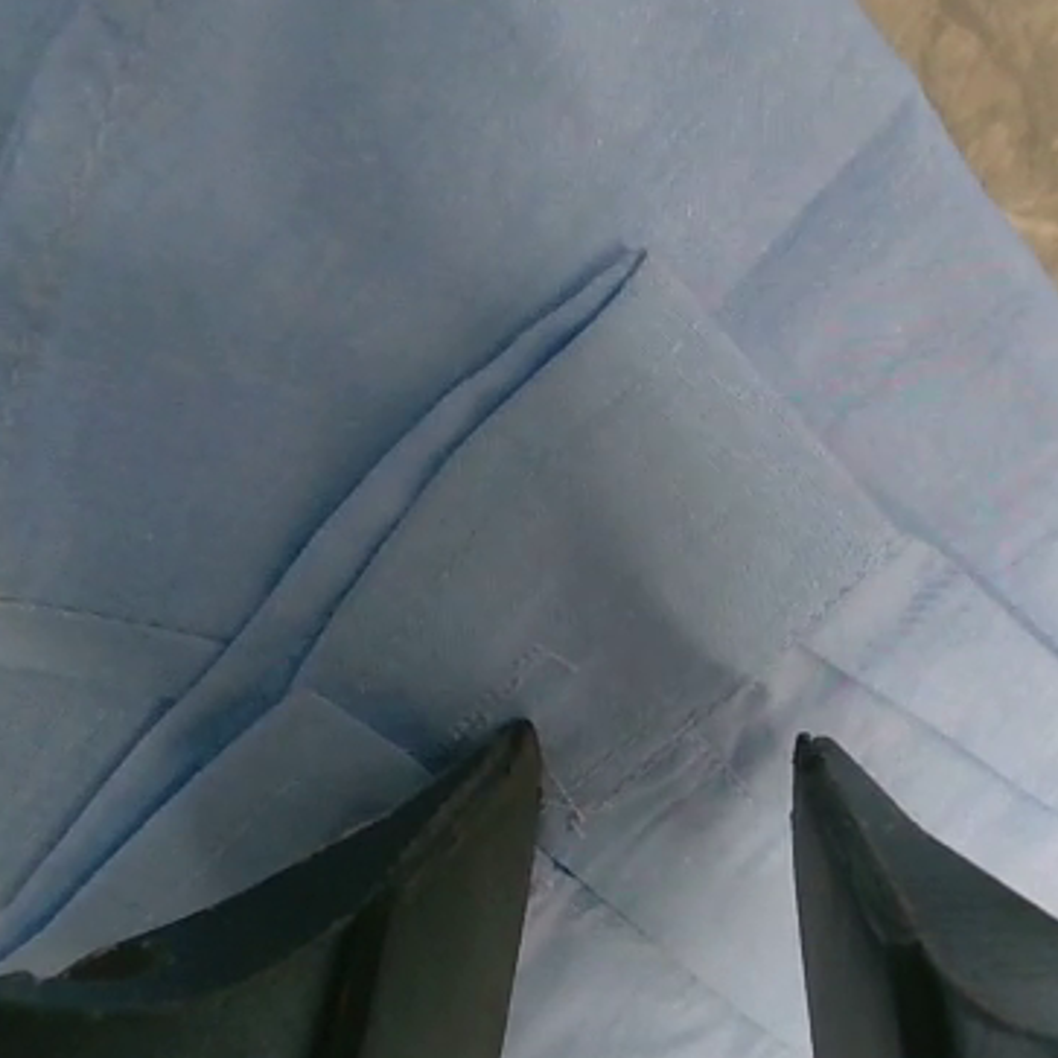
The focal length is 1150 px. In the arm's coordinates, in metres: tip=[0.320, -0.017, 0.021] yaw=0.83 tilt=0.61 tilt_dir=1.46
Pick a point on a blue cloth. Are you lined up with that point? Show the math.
Blue cloth: at (348, 336)
Where the gripper would land if it went straight down: (643, 736)
Offset right in the image: about -0.031 m
Offset up in the image: about 0.057 m
Image right, in the arm's axes = (cos(yaw), sin(yaw)) = (cos(0.83), sin(0.83)) = (0.675, 0.738)
Image up, in the arm's axes = (-sin(yaw), cos(yaw)) = (-0.738, 0.675)
Move = offset right * image right + offset up * image up = -0.031 * (0.675, 0.738) + 0.057 * (-0.738, 0.675) = (-0.063, 0.016) m
Target = tip + move = (0.320, -0.017) + (-0.063, 0.016) = (0.257, -0.001) m
Distance to move = sqrt((-0.063)^2 + 0.016^2) = 0.065 m
Lined up (within 0.02 m)? 0.065 >= 0.02, so no
